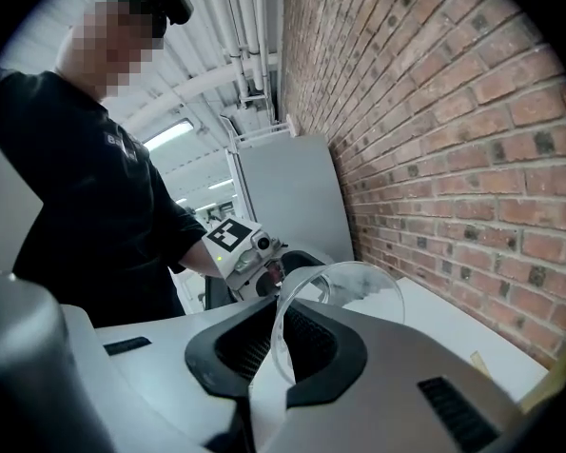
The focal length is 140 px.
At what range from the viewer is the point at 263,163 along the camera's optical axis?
2.328 ft

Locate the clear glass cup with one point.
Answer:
(344,290)

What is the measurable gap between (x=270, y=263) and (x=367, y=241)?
708 millimetres

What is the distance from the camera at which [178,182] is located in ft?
10.275

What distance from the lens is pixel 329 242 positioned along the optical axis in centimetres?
77.5

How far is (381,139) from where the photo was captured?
0.415 m

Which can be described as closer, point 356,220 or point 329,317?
point 329,317

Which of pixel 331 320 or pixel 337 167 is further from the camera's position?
pixel 337 167

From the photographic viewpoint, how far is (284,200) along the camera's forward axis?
735 millimetres

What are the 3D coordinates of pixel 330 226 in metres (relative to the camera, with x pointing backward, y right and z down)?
(-0.768, 0.260, -0.003)

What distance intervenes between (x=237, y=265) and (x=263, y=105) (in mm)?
2238

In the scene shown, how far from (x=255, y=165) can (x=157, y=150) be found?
2993 mm

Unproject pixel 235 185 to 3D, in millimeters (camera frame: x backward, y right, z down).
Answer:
(-708, -245, -214)

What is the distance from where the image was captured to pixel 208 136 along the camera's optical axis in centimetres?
236.2

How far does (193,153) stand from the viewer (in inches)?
107.21

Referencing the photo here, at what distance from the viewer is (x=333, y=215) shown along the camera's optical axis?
2.505 ft

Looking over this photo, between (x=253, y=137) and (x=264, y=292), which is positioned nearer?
(x=264, y=292)

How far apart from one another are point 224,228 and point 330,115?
0.853 metres
